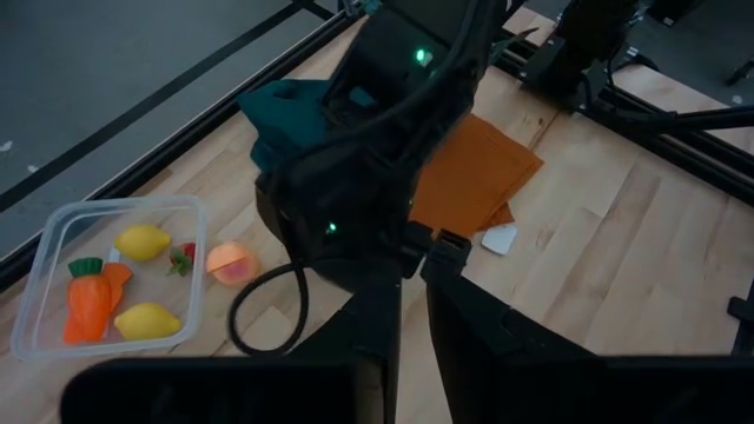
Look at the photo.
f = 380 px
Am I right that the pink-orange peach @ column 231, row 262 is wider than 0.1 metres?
No.
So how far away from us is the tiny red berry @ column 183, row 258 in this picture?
0.462 metres.
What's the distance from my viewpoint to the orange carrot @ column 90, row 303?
0.411 metres.
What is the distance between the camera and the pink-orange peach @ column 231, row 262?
0.434 metres.
